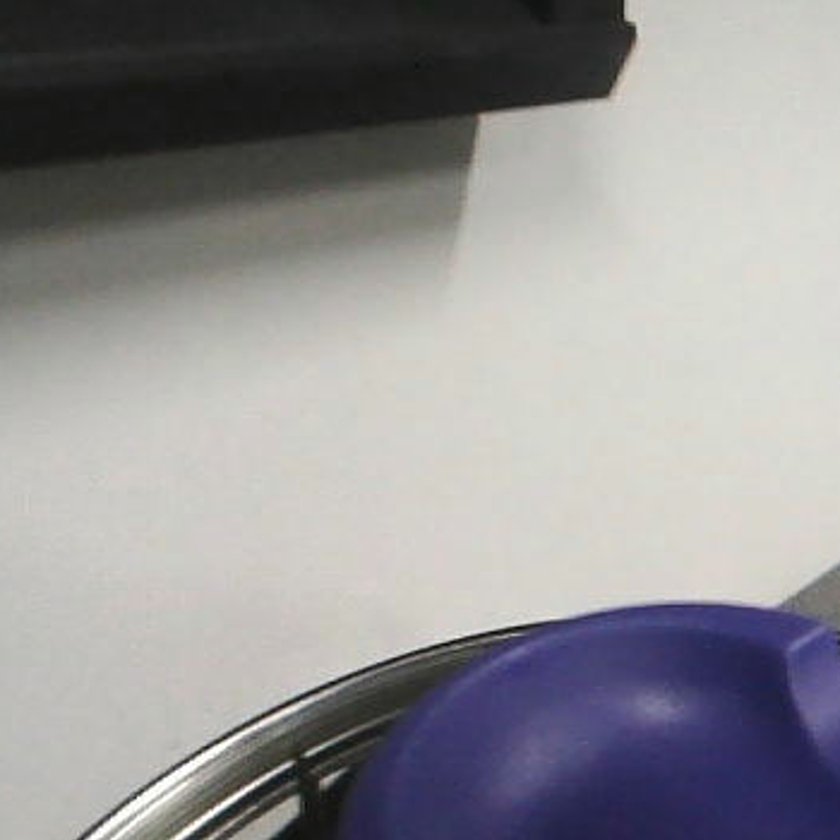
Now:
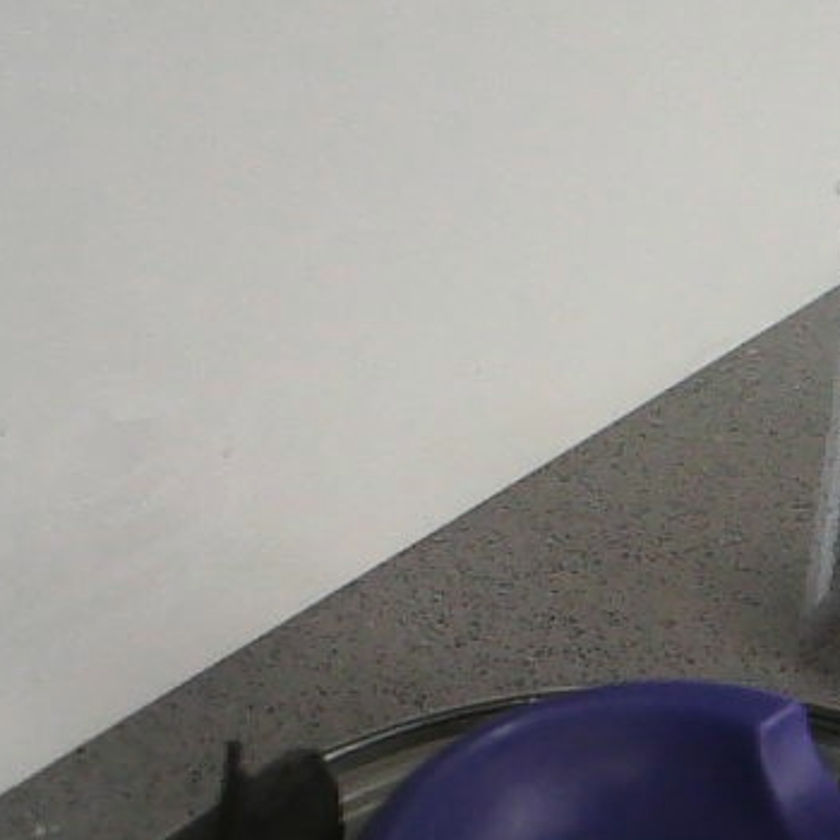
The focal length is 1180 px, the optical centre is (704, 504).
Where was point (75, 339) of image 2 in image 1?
[276, 628]
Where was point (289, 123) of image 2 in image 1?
[440, 442]
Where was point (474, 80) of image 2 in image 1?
[586, 386]
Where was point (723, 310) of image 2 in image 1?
[817, 539]
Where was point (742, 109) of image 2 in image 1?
[822, 370]
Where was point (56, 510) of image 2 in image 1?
hidden
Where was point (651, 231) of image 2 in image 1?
[745, 481]
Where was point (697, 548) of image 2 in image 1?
hidden
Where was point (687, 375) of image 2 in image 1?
[786, 599]
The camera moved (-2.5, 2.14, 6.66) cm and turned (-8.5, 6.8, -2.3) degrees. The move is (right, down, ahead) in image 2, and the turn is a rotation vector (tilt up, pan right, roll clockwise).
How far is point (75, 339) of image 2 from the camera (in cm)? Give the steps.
Match in image 1: (276, 628)
Lens distortion: small
Corrected for the turn = (276, 628) rotated by (8.5, -6.8, 2.3) degrees = (110, 433)
Shift in y = 433 − 339 = 94 px
Pixels from centre = 433 − 504 = -71 px
Depth = (focal length × move down − pixels from centre × move ahead) / shift = (1180 × 2.14 − (-71) × 6.66) / 94 = (2525.2 − (-472.86)) / 94 = 2998.06 / 94 = 31.9 cm
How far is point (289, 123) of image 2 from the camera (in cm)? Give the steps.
Match in image 1: (440, 442)
Lens distortion: small
Corrected for the turn = (440, 442) rotated by (8.5, -6.8, 2.3) degrees = (287, 244)
Shift in y = 244 − 123 = 121 px
Pixels from centre = 244 − 504 = -260 px
Depth = (focal length × move down − pixels from centre × move ahead) / shift = (1180 × 2.14 − (-260) × 6.66) / 121 = (2525.2 − (-1731.6)) / 121 = 4256.8 / 121 = 35.2 cm
